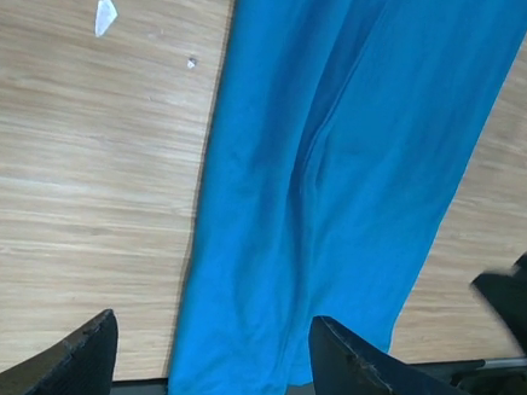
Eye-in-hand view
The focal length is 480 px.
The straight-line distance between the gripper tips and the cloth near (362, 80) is 19.5 centimeters.
